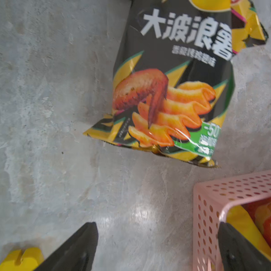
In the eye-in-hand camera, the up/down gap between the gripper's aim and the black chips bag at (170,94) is 6 centimeters up.
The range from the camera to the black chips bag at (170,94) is 14 centimeters.
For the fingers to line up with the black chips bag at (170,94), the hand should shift 1 centimeter right.
